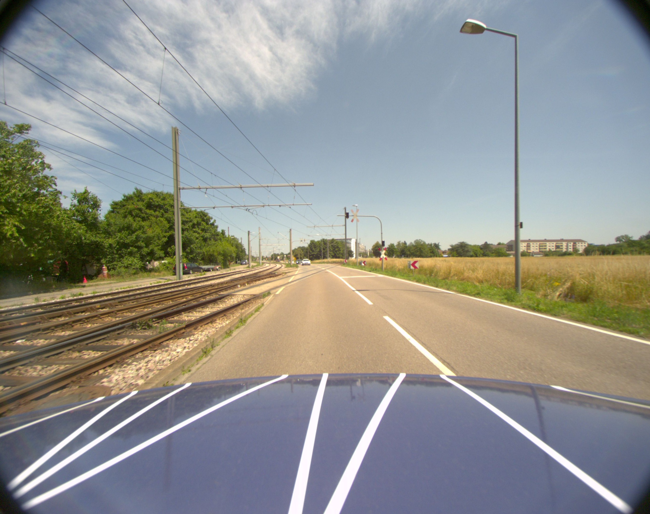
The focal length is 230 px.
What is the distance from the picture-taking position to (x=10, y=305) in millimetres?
10181

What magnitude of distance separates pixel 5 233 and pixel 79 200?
1230 centimetres

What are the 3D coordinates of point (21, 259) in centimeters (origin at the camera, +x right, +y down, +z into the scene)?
(-1688, -2, 1263)

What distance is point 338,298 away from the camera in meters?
8.92

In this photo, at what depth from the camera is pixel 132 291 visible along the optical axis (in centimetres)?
1234

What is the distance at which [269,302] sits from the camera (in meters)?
8.65

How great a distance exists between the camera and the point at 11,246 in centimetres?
1188

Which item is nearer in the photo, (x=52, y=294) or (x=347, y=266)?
(x=52, y=294)

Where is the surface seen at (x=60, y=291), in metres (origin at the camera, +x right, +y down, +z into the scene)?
(-17.54, 2.11, 15.04)

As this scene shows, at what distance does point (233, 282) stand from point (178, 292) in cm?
448

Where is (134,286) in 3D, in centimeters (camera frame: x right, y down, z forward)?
(-1382, 197, 1647)

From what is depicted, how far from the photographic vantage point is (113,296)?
11201 mm

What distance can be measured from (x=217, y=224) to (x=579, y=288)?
46.0m

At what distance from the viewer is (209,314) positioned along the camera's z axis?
7.78 m

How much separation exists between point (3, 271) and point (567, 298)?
1028 inches

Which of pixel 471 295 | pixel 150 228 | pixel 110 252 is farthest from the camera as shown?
pixel 150 228

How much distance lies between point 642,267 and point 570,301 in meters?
2.02

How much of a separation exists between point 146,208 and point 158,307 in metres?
34.1

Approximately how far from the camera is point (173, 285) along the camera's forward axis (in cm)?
1575

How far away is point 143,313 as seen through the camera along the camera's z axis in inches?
313

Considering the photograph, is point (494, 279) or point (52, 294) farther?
point (52, 294)

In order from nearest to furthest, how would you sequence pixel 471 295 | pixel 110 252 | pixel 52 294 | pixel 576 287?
pixel 576 287 → pixel 471 295 → pixel 52 294 → pixel 110 252

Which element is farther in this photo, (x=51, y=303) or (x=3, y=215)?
(x=3, y=215)
